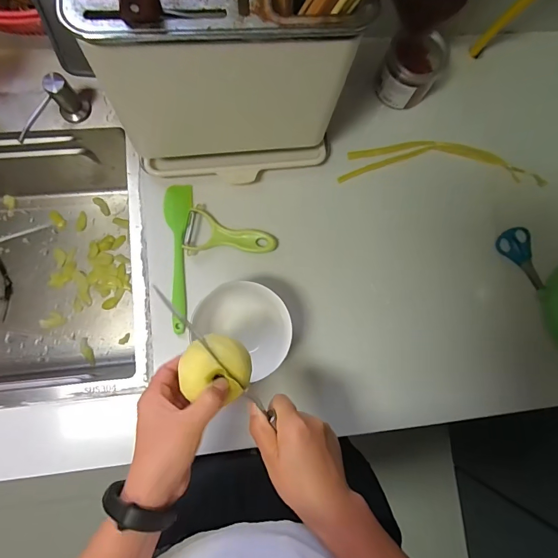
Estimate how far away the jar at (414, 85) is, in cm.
55.2
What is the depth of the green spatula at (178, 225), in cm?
52.2
